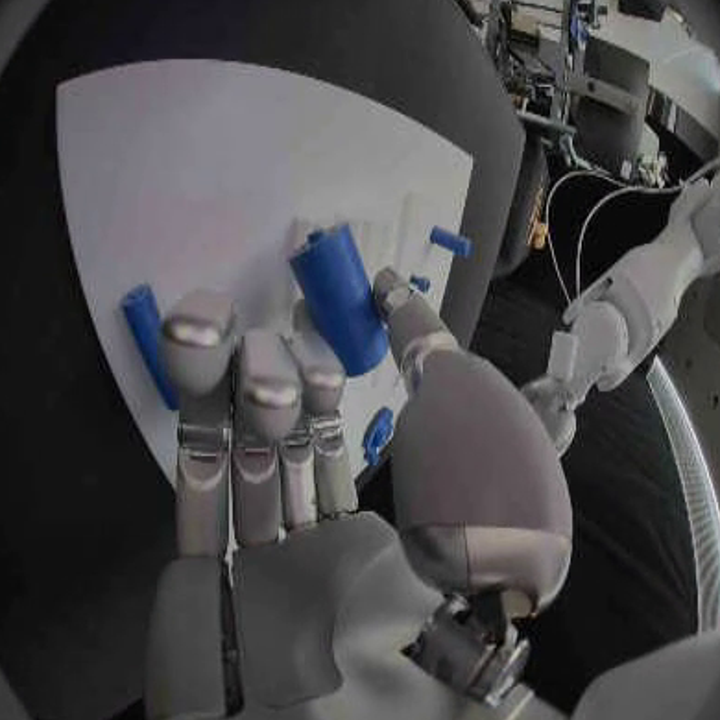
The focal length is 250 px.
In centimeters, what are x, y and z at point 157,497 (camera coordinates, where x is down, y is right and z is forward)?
(7.2, -13.4, 12.2)

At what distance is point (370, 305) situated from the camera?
0.12 m

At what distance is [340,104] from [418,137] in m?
0.09

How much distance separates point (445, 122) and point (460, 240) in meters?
0.10

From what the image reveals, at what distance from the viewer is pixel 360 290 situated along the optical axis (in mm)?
119

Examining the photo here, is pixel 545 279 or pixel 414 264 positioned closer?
pixel 414 264

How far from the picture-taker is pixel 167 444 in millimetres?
118

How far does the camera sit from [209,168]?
0.09 metres

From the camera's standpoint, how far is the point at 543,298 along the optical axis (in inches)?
93.80

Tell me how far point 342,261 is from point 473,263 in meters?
0.42

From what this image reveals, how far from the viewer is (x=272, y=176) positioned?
112mm

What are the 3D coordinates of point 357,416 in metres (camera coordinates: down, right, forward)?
(0.054, -0.003, 0.292)

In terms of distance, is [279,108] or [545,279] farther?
[545,279]

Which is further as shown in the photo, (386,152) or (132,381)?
(386,152)

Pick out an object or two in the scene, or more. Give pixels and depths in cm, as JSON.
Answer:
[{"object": "blue bar", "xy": [146, 338], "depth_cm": 8.0}]

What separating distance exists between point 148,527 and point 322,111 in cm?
24.3

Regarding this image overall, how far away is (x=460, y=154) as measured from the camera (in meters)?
0.24

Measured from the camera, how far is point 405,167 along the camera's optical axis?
0.18m
